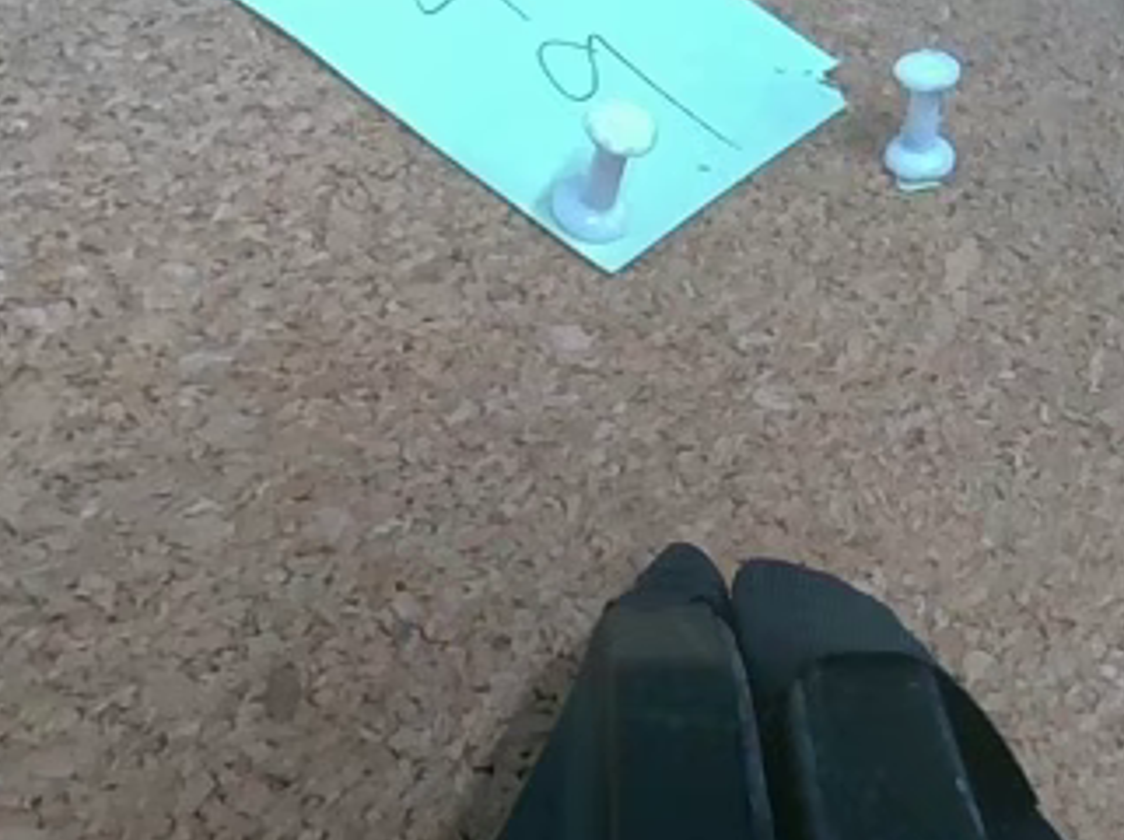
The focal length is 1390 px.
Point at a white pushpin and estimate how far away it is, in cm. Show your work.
Position in the image: (919, 159)
Edges: (918, 184), (923, 51)
Apparent size = sqrt((923 - 918)**2 + (184 - 51)**2) = 133 px
Real size ~ 1.4 cm
Distance from the camera = focal length * real size / apparent size = 1390 * 1.4 / 133 = 14.6 cm
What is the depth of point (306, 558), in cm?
10.3
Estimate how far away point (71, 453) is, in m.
0.10
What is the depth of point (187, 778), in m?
0.09
